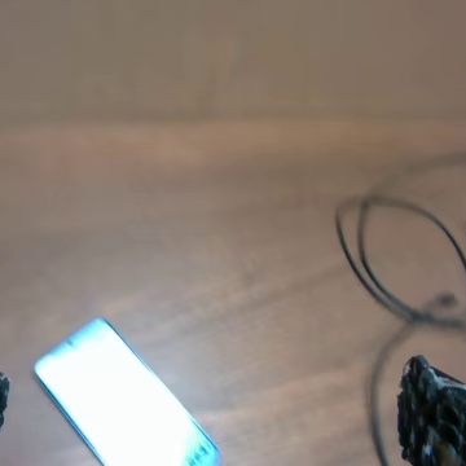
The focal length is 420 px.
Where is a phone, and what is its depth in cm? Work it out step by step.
Position in the image: (137, 429)
Opposite edges: (90, 444), (162, 383)
Size in pixels = sqrt((162 - 90)^2 + (444 - 383)^2) = 94 px
Physical size: about 7.4 cm
Distance from the camera = focal length * physical size / size in pixels = 420 * 7.4 / 94 = 33.1 cm
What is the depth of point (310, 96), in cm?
64.2
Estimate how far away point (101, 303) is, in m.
0.406
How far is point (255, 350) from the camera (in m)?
0.422
